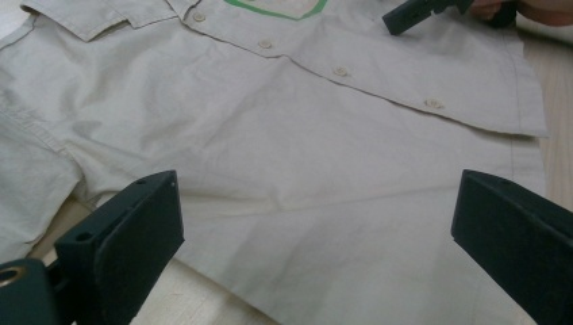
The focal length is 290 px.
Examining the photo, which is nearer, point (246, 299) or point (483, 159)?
point (246, 299)

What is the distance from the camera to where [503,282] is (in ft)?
0.244

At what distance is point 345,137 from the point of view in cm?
20.3

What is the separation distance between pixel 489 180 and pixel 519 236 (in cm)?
1.7

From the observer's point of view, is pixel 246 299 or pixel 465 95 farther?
pixel 465 95

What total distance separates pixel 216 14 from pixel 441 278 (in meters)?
0.290

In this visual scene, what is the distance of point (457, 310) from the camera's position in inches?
5.48

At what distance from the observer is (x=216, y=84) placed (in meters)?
0.226

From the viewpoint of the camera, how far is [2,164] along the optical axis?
0.138 m

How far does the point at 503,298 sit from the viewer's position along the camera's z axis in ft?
0.478

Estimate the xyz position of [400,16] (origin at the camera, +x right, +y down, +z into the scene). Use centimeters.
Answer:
(10.9, -14.0, 28.0)

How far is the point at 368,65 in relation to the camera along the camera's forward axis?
0.256m

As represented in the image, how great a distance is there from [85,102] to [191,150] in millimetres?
93

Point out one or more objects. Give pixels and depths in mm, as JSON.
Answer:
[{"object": "shirt", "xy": [304, 178], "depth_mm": 180}]

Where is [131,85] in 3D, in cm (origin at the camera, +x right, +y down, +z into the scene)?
(-11.5, -5.7, 21.6)

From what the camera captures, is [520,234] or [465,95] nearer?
[520,234]

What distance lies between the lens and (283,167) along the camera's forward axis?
183 mm
